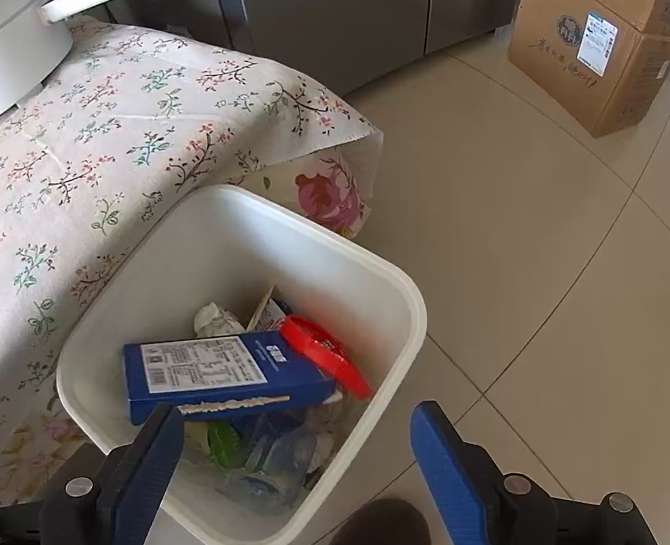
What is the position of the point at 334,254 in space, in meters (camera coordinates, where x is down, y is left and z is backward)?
(-0.013, 0.000, -0.285)

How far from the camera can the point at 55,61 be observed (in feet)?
1.164

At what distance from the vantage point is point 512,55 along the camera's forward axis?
2.673 feet

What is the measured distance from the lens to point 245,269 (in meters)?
0.390

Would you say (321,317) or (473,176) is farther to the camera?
(473,176)

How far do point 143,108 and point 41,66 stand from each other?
231mm

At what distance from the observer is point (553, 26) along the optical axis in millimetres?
647

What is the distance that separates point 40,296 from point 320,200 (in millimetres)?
267

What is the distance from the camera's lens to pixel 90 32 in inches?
16.62

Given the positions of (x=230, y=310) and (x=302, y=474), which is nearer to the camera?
(x=302, y=474)

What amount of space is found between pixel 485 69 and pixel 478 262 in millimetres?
556

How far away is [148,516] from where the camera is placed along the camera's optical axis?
0.069 meters

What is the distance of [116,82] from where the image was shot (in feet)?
1.085

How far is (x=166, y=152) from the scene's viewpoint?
0.861 ft

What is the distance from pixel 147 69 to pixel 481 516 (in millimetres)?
439

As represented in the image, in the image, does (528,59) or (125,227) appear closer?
(125,227)

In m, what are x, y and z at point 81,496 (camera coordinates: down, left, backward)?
(0.046, 0.052, -0.057)

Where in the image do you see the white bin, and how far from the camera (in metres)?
(397, 299), 0.269 metres
